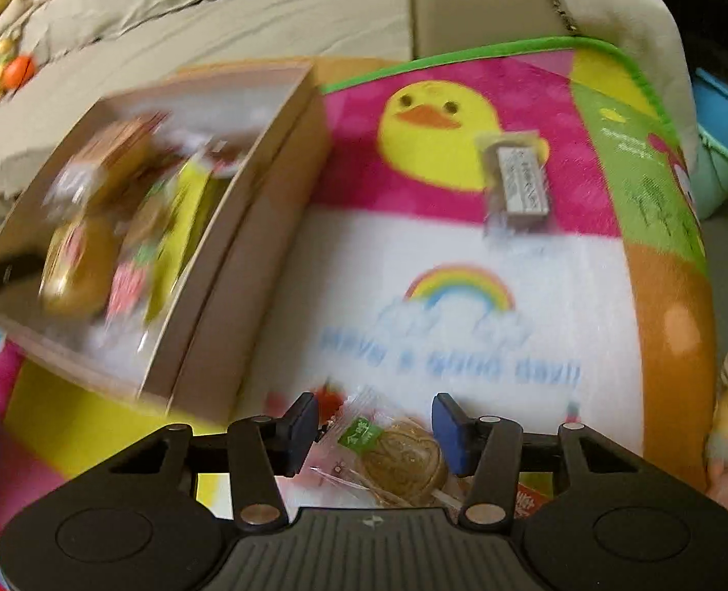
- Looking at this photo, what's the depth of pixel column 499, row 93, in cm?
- 27.1cm
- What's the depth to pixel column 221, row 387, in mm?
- 159mm
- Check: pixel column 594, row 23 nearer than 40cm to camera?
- yes
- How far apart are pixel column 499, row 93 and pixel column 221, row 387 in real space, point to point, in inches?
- 11.5in
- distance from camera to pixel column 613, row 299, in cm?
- 17.8cm
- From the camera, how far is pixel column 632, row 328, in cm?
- 16.8cm
